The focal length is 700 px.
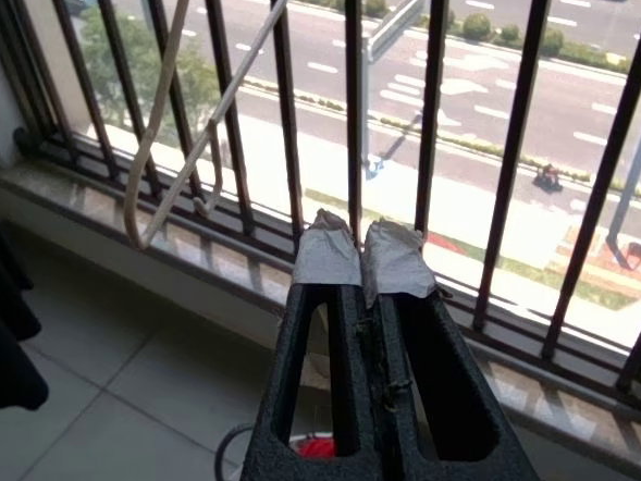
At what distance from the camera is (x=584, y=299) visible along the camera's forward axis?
1173 millimetres

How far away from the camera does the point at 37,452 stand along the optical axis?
150.7cm

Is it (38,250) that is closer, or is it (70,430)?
(70,430)

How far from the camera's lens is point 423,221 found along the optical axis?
1.175 meters

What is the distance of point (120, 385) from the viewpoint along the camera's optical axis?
161.2cm

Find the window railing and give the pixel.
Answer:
(525, 90)

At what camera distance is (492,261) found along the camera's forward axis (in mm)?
1150

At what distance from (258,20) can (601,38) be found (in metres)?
0.511

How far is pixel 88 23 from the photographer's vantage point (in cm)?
136.7

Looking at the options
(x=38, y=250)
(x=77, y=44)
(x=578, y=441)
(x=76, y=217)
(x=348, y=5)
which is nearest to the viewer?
(x=348, y=5)

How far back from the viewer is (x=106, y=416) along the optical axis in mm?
1560

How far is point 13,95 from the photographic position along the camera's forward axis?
1.694 metres

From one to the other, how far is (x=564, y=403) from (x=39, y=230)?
1.357m

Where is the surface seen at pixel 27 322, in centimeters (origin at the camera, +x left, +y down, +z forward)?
(43.8, 12.2, 103.8)

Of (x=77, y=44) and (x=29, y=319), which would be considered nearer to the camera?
(x=29, y=319)

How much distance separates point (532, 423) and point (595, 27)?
2.193 ft

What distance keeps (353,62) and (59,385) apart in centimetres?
105.5

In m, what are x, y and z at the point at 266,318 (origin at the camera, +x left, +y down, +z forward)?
(0.116, 0.163, 1.485)
